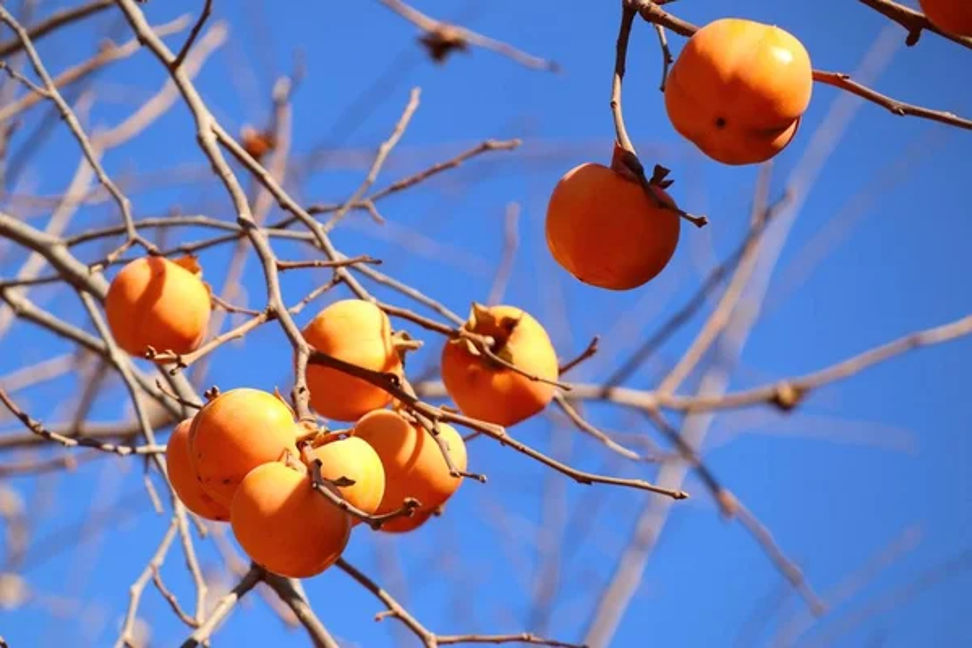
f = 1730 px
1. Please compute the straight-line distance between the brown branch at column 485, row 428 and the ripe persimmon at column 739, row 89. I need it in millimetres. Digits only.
214
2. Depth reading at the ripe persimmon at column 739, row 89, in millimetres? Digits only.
861
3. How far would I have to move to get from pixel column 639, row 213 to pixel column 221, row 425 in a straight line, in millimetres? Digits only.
244
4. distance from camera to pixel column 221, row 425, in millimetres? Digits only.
856
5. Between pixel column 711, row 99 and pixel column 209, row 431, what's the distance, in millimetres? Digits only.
302
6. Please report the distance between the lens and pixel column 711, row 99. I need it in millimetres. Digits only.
869
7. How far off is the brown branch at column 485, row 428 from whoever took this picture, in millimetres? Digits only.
886
